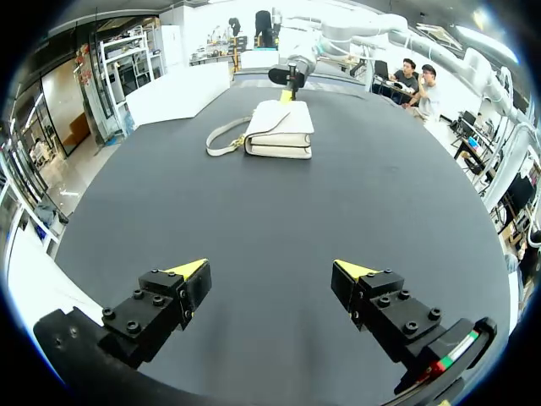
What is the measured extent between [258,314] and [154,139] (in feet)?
1.817

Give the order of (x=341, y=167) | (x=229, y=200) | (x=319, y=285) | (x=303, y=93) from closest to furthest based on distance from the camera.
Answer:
(x=319, y=285) → (x=229, y=200) → (x=341, y=167) → (x=303, y=93)

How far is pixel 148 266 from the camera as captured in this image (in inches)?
8.28

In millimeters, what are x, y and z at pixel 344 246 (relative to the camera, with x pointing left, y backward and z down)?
(-107, -238, 65)

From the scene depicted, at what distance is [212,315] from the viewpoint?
0.582ft

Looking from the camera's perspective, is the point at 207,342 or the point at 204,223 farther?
the point at 204,223

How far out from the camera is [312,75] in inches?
42.47

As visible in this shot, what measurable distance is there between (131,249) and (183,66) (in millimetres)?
5264

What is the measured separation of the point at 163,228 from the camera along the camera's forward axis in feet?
0.834

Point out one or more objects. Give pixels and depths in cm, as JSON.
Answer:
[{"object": "bag", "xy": [279, 128], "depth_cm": 33.7}]

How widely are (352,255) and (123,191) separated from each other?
47.1 cm

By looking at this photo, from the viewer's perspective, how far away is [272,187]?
0.312 m

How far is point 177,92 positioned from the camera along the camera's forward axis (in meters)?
0.446

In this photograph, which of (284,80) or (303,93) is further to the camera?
(303,93)

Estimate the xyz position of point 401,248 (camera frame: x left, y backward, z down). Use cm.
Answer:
(-21.6, -22.8, 7.6)

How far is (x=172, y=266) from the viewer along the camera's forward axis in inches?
8.48

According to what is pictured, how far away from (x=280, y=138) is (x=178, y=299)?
1.050 ft

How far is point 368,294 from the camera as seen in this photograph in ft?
0.203
